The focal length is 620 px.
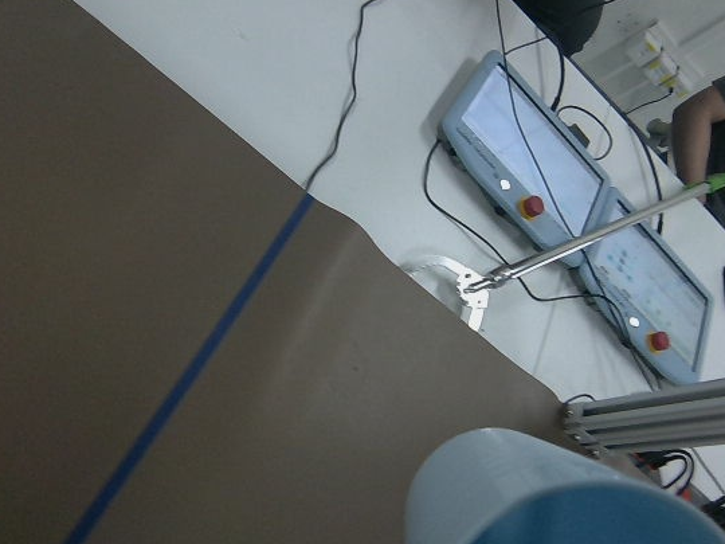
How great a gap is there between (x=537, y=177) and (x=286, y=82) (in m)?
0.42

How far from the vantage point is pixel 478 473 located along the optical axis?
0.16m

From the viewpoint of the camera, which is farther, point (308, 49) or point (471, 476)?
point (308, 49)

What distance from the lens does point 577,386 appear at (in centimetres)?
92.3

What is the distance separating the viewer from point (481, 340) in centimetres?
66.6

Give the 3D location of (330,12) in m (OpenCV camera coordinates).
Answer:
(-0.041, -0.340, 0.818)

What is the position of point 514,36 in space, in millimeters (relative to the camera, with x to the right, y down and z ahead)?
(266, -410, 1084)

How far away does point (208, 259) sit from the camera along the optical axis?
1.646 ft

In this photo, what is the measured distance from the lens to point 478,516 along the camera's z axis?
0.14 m

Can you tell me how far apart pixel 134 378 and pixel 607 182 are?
0.88 meters

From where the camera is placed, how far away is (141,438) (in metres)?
0.43

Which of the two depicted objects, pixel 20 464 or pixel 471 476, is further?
pixel 20 464

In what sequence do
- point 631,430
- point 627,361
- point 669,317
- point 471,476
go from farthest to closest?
point 669,317
point 627,361
point 631,430
point 471,476

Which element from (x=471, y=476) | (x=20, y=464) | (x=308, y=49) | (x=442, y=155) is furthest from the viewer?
(x=442, y=155)

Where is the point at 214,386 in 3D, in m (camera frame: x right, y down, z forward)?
(-0.112, 0.087, 0.476)

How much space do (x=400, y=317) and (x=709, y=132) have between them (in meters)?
1.28

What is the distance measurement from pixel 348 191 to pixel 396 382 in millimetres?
266

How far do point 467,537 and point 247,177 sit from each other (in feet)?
1.46

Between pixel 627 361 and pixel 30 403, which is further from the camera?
pixel 627 361

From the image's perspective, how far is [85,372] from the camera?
42.4 cm

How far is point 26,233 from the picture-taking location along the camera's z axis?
426 millimetres

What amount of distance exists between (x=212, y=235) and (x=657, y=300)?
852 mm

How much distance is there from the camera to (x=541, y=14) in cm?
114.2
